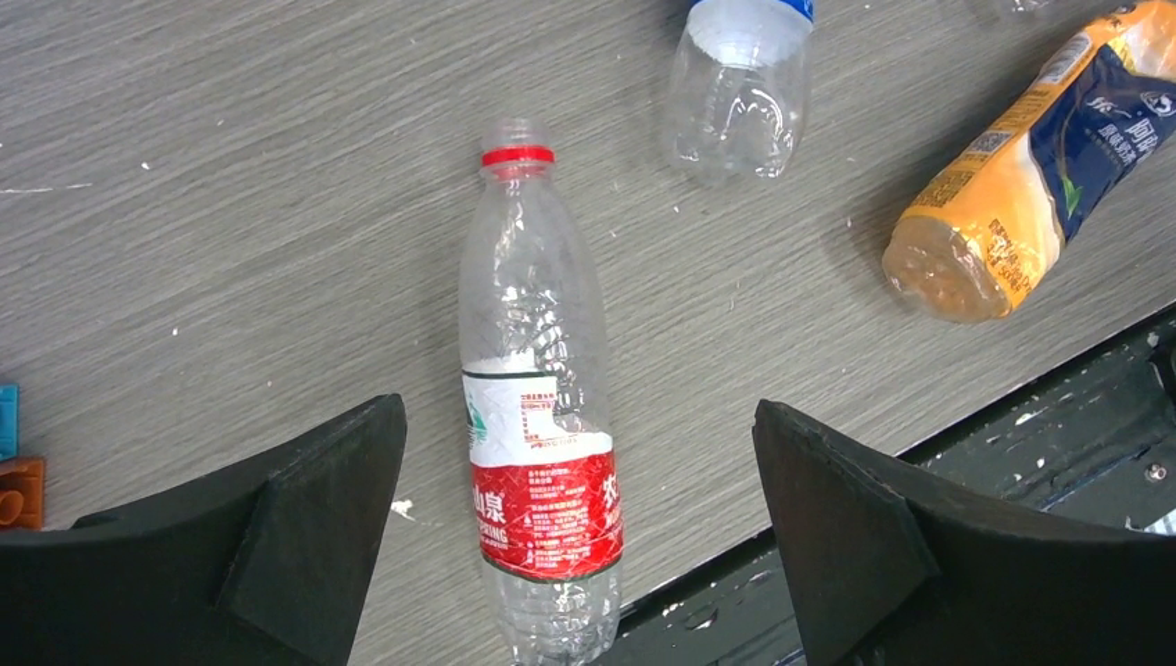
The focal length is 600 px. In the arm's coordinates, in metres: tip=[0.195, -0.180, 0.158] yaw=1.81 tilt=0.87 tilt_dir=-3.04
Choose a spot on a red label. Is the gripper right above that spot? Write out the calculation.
Red label: pixel (545, 505)
Spot straight below the gripper: (542, 379)
Offset right in the picture ≈ 0.001 m
Offset up in the picture ≈ -0.049 m
Picture right, in the arm's axes = (cos(yaw), sin(yaw)) = (cos(1.81), sin(1.81)) = (-0.237, 0.972)
Picture up, in the arm's axes = (-sin(yaw), cos(yaw)) = (-0.972, -0.237)
Move = offset right · picture right + offset up · picture up = 0.001 · (-0.237, 0.972) + (-0.049) · (-0.972, -0.237) = (0.047, 0.013) m
Target = tip + move = (0.195, -0.180) + (0.047, 0.013) = (0.242, -0.167) m
Distance to move = √(0.047² + 0.013²) = 0.049 m
Lined up (within 0.02 m)? 0.049 ≥ 0.02, so no
